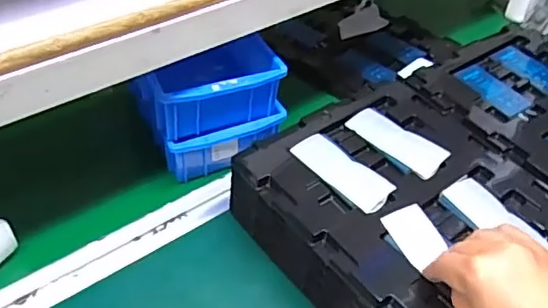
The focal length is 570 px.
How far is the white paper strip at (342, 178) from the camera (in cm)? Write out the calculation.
Endpoints: (298, 143), (385, 203)
Real size ≈ 9.9 cm
Size in the image = √((385 − 298)² + (203 − 143)²) = 106 px
Depth = focal length × real size ÷ size in the image = 570 × 9.9 ÷ 106 = 53.2 cm
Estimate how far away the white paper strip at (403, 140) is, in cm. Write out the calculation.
Endpoints: (350, 117), (439, 167)
Real size ≈ 10.1 cm
Size in the image = √((439 − 350)² + (167 − 117)²) = 102 px
Depth = focal length × real size ÷ size in the image = 570 × 10.1 ÷ 102 = 56.4 cm
